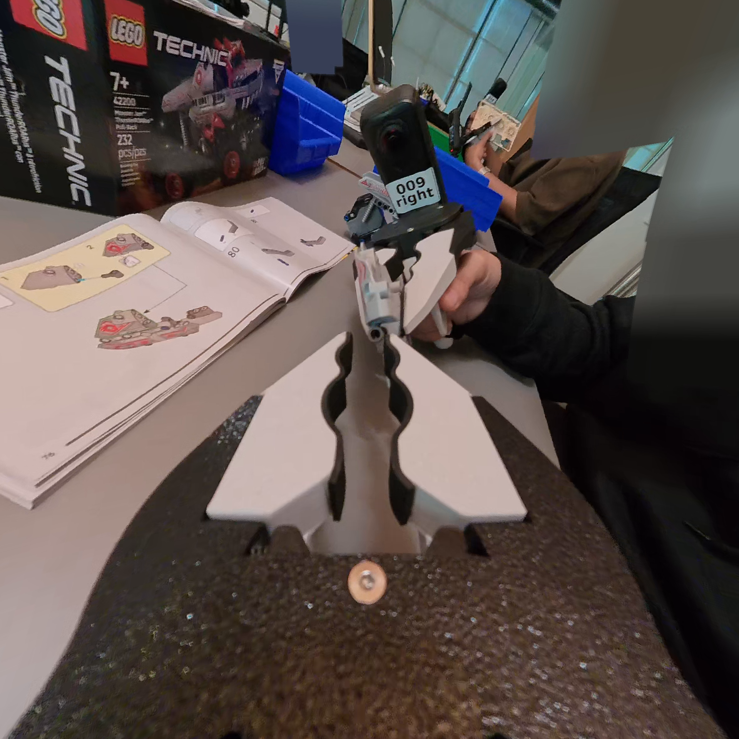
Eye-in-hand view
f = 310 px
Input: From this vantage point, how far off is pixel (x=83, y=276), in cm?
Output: Pixel (x=83, y=276) sits about 19.8 centimeters away.
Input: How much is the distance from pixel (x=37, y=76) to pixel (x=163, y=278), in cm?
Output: 12.9 centimeters
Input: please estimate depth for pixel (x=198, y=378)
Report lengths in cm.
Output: Looks like 18.8 centimeters.
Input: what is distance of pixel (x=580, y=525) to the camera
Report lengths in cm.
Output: Roughly 6.2 centimeters.
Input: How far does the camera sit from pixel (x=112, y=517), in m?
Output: It's 0.129 meters away.
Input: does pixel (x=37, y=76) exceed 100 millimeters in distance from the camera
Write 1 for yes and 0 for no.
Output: 1
